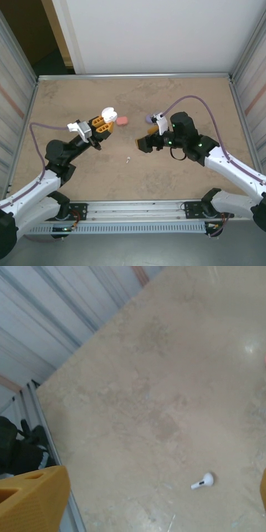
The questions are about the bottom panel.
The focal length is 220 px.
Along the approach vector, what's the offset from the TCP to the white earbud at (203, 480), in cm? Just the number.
13.9
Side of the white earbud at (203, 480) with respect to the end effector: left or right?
right
